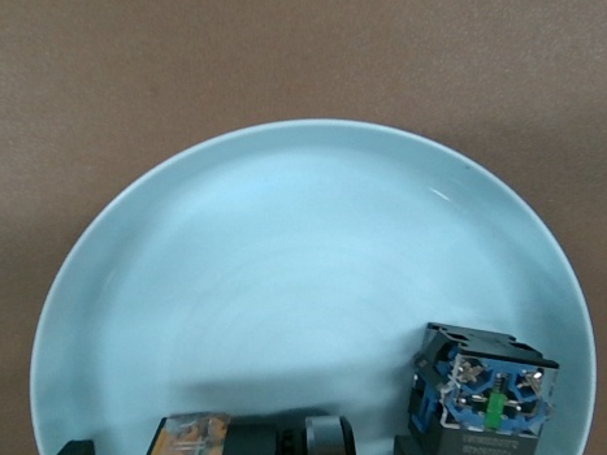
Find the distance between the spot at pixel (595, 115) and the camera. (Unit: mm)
The depth is 173 millimeters.
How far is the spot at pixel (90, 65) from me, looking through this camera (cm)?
It's roughly 16.0 centimeters from the lens.
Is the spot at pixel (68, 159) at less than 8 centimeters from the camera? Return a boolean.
False
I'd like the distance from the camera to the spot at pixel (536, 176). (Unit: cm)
About 17.5 centimeters from the camera.
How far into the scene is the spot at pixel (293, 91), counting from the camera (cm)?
Roughly 16.6 centimeters from the viewpoint.
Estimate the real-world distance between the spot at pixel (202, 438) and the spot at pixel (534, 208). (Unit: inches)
That's roughly 5.4 inches.
